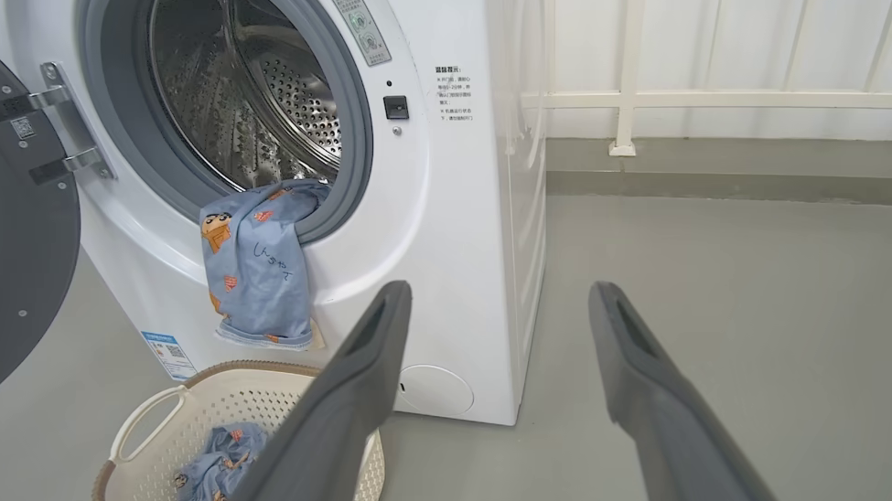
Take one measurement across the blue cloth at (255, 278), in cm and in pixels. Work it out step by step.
True size ≈ 19.0 cm
Edges: (247, 345), (267, 185)
Apparent size = √((267 - 247)² + (345 - 185)²) = 161 px
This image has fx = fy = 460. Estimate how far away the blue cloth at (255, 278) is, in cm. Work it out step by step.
Depth = focal length · true size / apparent size = 460 · 19.0 / 161 = 54.3 cm
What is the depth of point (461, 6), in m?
0.335
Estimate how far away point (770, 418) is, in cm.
59.1
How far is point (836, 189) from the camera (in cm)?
103.2
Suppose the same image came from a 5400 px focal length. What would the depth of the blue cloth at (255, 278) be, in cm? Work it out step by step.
Depth = focal length · true size / apparent size = 5400 · 19.0 / 161 = 637.3 cm
